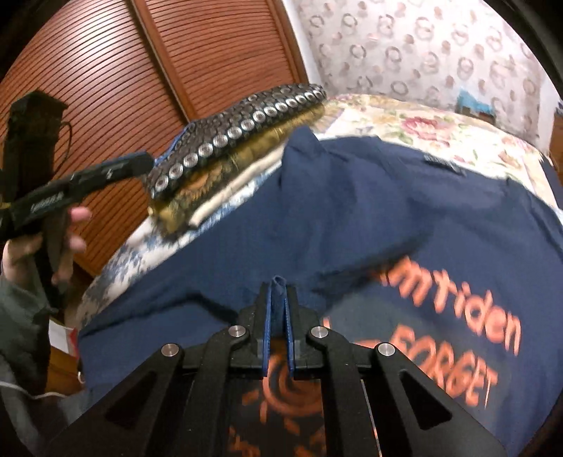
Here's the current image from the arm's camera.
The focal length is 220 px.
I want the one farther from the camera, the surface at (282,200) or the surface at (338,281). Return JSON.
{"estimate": "surface at (282,200)"}

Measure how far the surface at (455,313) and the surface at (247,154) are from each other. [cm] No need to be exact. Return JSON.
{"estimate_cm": 26}

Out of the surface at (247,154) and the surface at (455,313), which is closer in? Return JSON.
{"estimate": "surface at (455,313)"}

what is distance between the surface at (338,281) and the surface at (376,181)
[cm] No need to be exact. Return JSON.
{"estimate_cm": 12}

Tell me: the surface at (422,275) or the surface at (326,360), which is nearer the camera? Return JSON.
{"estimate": "surface at (326,360)"}

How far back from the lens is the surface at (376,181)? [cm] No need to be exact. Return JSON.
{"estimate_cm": 20}

